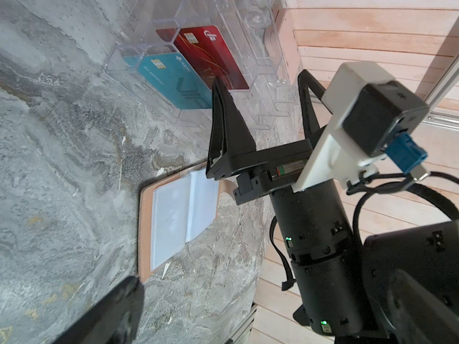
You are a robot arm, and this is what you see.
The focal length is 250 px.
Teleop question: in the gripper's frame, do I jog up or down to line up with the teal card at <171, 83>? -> Up.
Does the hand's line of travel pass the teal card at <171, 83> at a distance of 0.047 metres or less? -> No.
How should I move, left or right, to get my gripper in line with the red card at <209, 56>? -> Left.
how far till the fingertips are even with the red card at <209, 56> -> 0.163 metres.
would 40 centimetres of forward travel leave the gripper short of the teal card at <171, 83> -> No.
